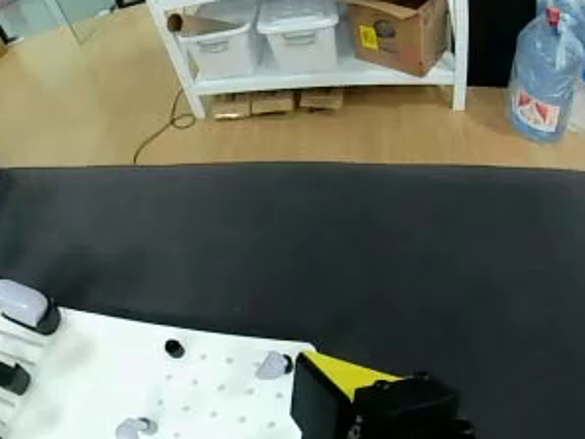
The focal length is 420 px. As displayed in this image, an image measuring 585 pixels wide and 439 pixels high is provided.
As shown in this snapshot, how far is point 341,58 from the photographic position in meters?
1.598

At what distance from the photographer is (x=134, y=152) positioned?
1716 millimetres

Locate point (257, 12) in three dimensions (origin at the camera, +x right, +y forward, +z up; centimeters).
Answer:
(-9.7, 154.4, 83.0)

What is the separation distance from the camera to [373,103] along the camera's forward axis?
1679 mm

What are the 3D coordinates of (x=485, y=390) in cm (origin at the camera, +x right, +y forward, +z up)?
(13.7, 24.1, -10.9)

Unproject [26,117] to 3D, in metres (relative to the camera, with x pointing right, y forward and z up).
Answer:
(-1.590, 2.118, 0.649)

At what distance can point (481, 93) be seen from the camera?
1.624 m

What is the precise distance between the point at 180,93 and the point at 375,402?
6.831 ft

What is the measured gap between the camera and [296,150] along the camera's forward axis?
5.132 ft

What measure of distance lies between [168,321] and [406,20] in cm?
137.6

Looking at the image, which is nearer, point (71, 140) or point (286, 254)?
point (286, 254)

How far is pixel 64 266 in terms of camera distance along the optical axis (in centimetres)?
35.7

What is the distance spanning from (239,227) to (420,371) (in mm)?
195

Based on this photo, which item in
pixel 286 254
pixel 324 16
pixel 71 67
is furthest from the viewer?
pixel 71 67

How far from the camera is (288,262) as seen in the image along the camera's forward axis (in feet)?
1.087

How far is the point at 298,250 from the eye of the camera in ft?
1.107

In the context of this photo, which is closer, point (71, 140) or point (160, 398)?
point (160, 398)

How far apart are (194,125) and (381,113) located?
812 mm

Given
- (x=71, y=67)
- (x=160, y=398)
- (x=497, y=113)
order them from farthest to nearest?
(x=71, y=67) → (x=497, y=113) → (x=160, y=398)

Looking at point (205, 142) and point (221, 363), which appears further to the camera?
point (205, 142)

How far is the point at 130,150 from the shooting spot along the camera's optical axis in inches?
68.03

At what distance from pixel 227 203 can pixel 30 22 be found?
13.547ft

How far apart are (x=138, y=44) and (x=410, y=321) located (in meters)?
2.731
